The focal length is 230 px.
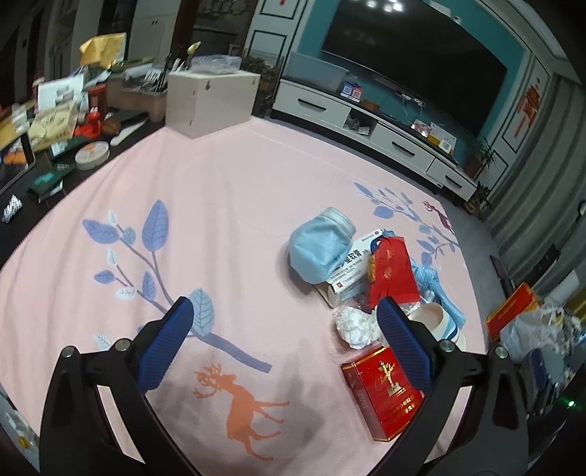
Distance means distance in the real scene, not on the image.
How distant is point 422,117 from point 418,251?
6.429ft

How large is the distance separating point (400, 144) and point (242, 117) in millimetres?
1611

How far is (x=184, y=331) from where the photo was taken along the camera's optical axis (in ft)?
0.307

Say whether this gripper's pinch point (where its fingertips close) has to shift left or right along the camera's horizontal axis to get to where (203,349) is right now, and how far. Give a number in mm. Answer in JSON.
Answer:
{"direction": "left", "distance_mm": 64}

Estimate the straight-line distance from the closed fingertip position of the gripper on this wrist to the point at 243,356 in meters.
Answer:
0.075

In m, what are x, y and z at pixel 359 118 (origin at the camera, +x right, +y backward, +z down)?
(0.608, -1.581, -0.960)

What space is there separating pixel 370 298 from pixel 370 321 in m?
0.022

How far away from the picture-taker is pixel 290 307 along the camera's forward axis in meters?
0.202

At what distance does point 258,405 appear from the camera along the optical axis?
5.29 inches

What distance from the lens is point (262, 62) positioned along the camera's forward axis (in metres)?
1.500

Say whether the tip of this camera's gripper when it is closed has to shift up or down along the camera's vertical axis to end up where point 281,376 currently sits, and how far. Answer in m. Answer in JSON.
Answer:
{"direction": "down", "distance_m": 0.078}

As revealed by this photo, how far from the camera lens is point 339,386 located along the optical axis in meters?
0.159

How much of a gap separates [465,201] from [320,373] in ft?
8.403

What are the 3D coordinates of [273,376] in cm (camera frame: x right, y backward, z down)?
(-0.9, -15.4, 11.2)

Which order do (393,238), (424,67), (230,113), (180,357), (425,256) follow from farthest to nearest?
(424,67), (230,113), (425,256), (393,238), (180,357)

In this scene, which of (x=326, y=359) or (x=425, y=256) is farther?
(x=425, y=256)

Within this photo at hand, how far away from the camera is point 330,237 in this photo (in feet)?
0.654

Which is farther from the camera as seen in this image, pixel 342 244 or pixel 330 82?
pixel 330 82

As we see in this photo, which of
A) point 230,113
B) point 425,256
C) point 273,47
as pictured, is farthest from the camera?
point 273,47

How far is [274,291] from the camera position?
0.685 ft

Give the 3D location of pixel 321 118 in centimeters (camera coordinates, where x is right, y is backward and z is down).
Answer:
(30.0, -161.8, -94.1)

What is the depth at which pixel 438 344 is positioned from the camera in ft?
0.205

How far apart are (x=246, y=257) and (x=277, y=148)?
0.870 ft

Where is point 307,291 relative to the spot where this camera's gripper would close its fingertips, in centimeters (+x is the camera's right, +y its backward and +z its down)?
(2.3, -8.8, 2.0)

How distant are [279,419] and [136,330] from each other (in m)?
0.133

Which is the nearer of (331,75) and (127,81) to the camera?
(127,81)

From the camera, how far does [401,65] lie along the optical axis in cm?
129.5
